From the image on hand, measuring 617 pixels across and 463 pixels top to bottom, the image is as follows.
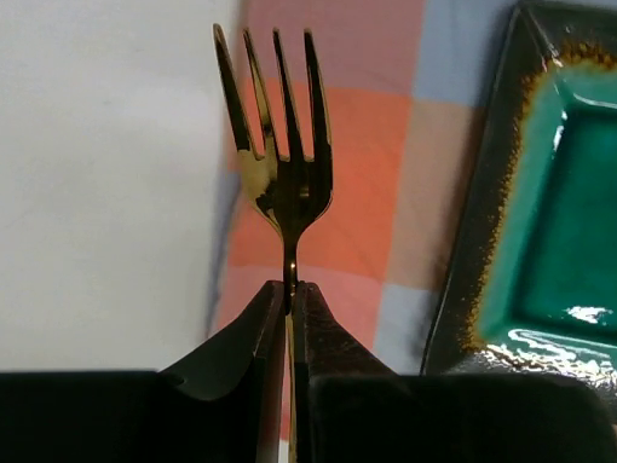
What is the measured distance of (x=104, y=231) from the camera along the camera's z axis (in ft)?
0.970

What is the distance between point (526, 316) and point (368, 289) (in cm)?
9.0

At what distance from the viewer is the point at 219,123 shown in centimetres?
26.9

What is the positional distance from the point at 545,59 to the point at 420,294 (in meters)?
0.137

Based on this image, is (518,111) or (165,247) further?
(165,247)

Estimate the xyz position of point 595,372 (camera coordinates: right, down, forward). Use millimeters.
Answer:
(164, 81, 266)

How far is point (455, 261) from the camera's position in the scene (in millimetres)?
254

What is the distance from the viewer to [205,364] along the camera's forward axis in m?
0.081

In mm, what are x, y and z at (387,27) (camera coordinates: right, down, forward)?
(39, -101, 235)

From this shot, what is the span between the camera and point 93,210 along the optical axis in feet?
0.962

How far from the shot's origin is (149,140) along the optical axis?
0.909 feet

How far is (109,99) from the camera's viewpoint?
27.3 centimetres

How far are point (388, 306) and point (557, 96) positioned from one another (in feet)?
0.465

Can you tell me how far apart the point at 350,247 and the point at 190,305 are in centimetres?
11.1

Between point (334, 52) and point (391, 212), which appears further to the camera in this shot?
point (391, 212)

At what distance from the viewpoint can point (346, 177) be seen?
25.8 centimetres

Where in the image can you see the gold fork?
[278,166]
